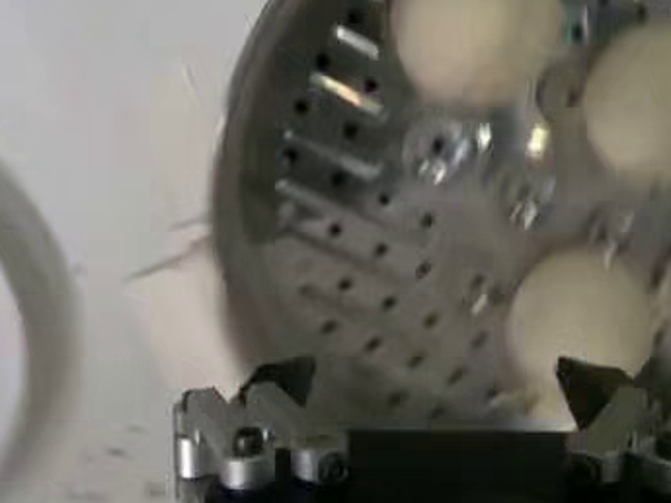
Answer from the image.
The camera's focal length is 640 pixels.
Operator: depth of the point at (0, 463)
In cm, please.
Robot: ~47.3 centimetres
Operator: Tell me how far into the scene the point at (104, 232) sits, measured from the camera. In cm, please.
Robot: ~44.4 centimetres
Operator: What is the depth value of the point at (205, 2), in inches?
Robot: ~16.3 inches
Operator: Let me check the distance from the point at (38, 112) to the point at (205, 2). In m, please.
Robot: ~0.126 metres
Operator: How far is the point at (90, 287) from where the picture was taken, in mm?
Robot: ~451 millimetres
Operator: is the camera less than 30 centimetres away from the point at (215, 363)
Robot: no
